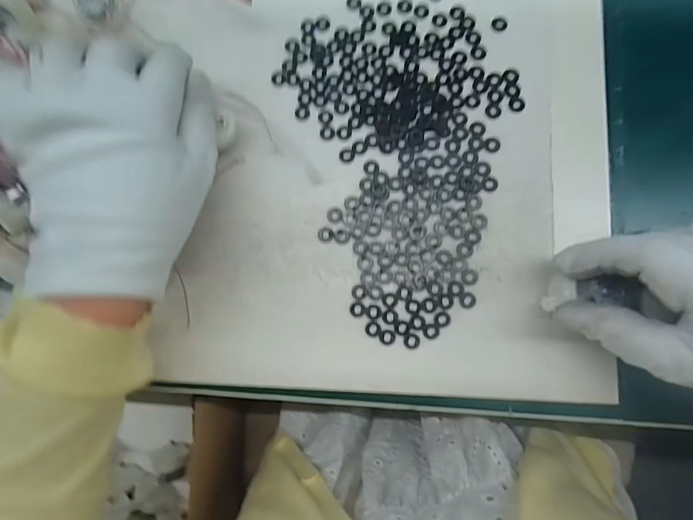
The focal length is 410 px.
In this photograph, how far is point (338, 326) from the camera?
26.3 cm

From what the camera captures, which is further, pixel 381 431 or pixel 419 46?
pixel 381 431

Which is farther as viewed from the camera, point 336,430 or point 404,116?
point 336,430

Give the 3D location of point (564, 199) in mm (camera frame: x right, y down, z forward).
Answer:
(139, -39, 268)

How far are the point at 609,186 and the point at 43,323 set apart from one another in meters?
0.328

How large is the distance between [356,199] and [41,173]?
6.78 inches

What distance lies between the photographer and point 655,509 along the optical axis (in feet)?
1.446

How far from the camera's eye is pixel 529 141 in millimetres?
273

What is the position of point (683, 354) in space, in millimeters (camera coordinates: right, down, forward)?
(160, 45, 201)

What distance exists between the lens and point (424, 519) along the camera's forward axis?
231 mm

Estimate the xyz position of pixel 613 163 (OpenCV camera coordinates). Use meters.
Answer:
(0.171, -0.062, 0.270)

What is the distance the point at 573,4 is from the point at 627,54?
1.93 inches

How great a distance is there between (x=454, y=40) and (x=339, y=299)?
192mm

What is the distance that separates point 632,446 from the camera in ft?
1.483

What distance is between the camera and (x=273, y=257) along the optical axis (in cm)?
27.1

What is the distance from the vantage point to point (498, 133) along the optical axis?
273 mm

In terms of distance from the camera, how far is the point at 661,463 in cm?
44.4

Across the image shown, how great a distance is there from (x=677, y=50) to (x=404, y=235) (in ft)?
0.705

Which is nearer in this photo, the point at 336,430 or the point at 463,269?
the point at 463,269

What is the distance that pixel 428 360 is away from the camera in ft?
0.854

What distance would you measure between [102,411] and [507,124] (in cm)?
29.5
